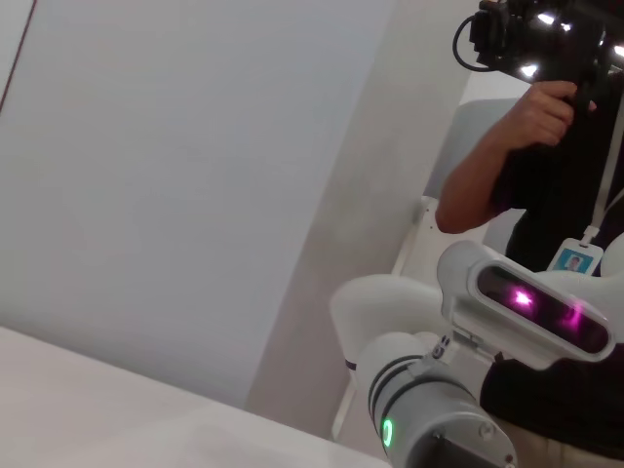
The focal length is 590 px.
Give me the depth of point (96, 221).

Roughly 70 cm.

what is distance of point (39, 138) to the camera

69 cm or so.

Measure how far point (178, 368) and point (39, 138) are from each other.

It comes to 31 cm.

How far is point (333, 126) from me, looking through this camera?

Depth: 70 cm.

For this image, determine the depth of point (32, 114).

It's 68 cm away.

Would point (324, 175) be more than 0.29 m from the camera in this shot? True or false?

True.

